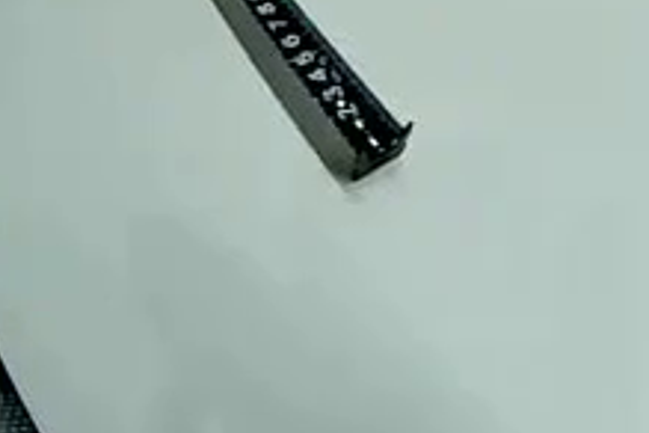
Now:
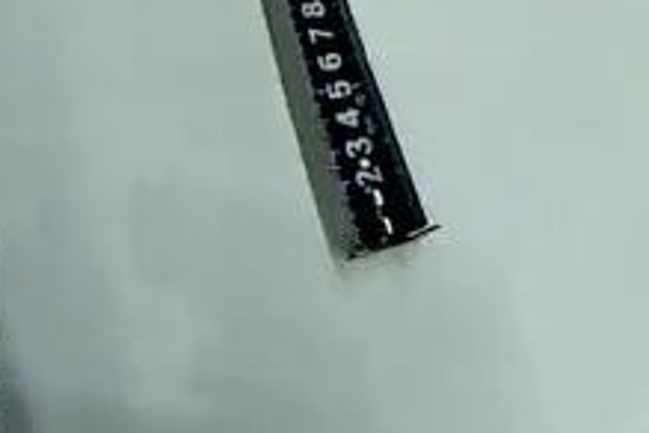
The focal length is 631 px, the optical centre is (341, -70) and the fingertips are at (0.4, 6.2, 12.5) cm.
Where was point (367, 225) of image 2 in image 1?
[359, 144]
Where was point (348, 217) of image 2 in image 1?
[343, 143]
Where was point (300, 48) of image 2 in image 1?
[265, 34]
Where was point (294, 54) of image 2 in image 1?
[261, 39]
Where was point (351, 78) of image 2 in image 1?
[310, 48]
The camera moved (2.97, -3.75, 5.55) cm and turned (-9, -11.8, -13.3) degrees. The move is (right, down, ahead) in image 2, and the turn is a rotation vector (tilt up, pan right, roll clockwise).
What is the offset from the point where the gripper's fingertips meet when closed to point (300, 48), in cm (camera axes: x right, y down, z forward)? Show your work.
Match in image 1: (265, 34)
Lens distortion: small
Corrected for the turn = (265, 34) rotated by (9, 11.8, 13.3) degrees = (385, -71)
Disparity in y = -71 - 48 = -119 px
Pixels from centre = -71 - (-70) = -1 px
Depth = (focal length × move down - pixels from centre × move ahead) / disparity = (631 × (-3.75) - (-1) × 5.55) / (-119) = (-2366.25 - (-5.55)) / (-119) = -2360.7 / (-119) = 19.8 cm
Right of the camera = (x - centre x) × depth / focal length = (300 - 341) × 19.8 / 631 = -1.3 cm
Down from the camera = (y - centre y) × depth / focal length = (48 - (-70)) × 19.8 / 631 = 3.7 cm
From the fingertips = (right, down, depth) - fingertips = (-1.3, 3.7, 19.8) - (0.4, 6.2, 12.5) = (-1.7, -2.5, 7.3) cm
Between the fingers? no
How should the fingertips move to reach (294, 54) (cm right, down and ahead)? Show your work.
Match in image 1: (261, 39)
Lens distortion: small
Corrected for the turn = (261, 39) rotated by (9, 11.8, 13.3) degrees = (380, -67)
Disparity in y = -67 - 54 = -121 px
Pixels from centre = -67 - (-70) = 3 px
Depth = (focal length × move down - pixels from centre × move ahead) / disparity = (631 × (-3.75) - 3 × 5.55) / (-121) = (-2366.25 - 16.65) / (-121) = -2382.9 / (-121) = 19.7 cm
Right of the camera = (x - centre x) × depth / focal length = (294 - 341) × 19.7 / 631 = -1.5 cm
Down from the camera = (y - centre y) × depth / focal length = (54 - (-70)) × 19.7 / 631 = 3.9 cm
From the fingertips = (right, down, depth) - fingertips = (-1.5, 3.9, 19.7) - (0.4, 6.2, 12.5) = (-1.9, -2.3, 7.2) cm
Between the fingers? no
